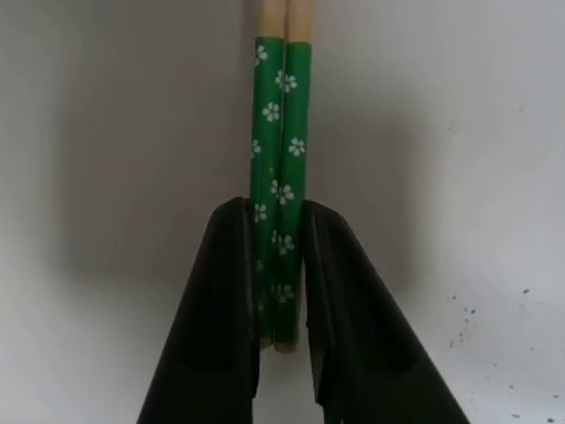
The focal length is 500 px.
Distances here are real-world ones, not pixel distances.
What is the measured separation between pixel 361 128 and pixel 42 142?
89 millimetres

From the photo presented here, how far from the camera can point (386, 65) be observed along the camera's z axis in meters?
0.142

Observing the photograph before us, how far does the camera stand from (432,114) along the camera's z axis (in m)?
0.144

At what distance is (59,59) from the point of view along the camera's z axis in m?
0.133

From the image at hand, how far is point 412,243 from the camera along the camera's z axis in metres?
0.147

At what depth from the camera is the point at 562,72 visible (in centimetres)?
14.2

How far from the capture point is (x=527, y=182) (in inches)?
5.82

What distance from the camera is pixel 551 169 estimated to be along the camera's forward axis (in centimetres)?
14.7

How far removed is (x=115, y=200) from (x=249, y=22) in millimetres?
62

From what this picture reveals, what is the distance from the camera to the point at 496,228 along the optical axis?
0.149 m

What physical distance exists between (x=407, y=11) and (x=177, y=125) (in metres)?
0.069

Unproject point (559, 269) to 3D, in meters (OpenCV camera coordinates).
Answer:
(0.080, 0.017, 0.154)

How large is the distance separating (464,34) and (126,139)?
9.6cm

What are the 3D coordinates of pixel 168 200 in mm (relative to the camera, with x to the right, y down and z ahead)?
(-34, -3, 145)

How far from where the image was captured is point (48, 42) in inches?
5.19

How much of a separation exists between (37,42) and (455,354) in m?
0.149

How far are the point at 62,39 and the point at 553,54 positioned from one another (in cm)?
13.0

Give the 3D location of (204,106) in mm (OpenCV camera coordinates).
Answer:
(-22, -30, 143)
